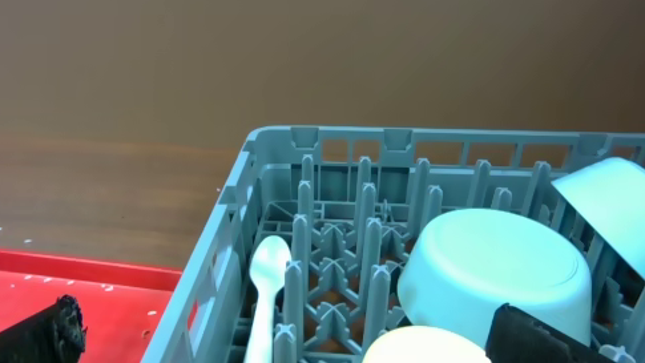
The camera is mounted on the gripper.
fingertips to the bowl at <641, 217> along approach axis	16.5 centimeters.
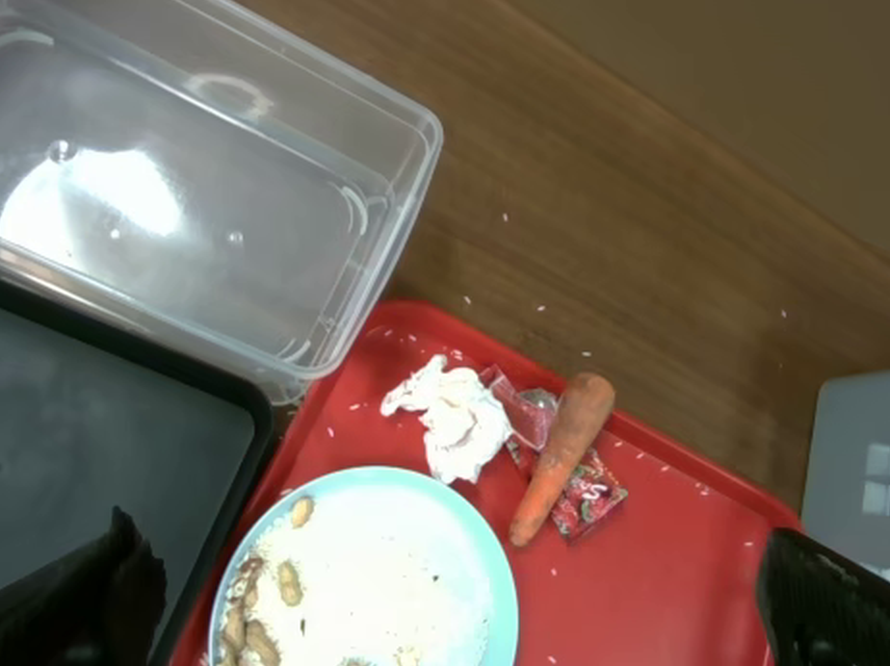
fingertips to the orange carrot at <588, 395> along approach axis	29.9 centimeters.
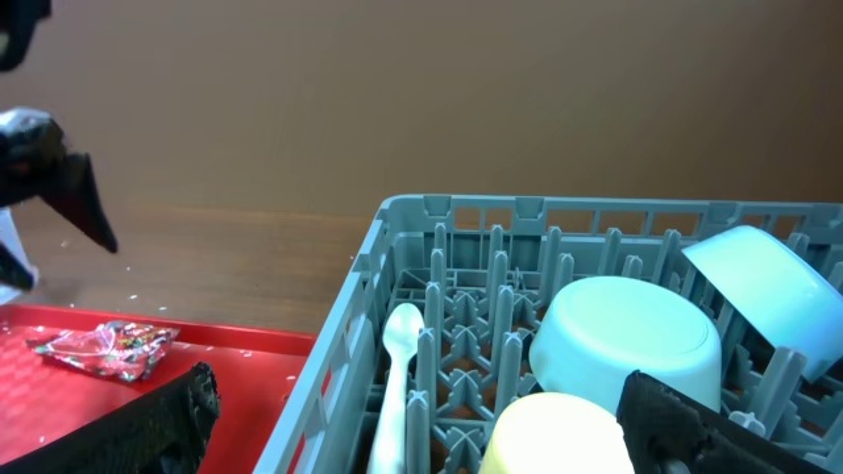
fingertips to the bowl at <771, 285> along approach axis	16.5 centimeters.
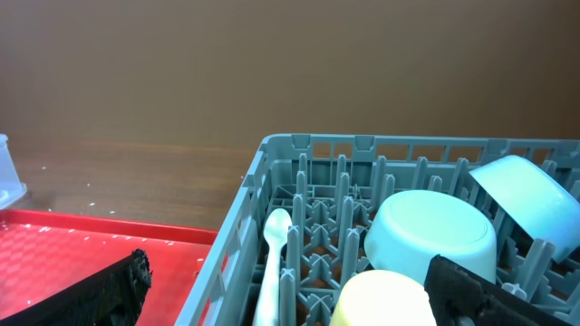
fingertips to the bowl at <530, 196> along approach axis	16.5 centimeters.
